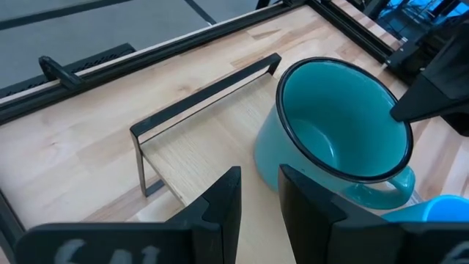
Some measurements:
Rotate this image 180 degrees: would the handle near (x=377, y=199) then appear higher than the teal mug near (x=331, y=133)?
Yes.
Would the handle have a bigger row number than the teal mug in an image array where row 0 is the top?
Yes.
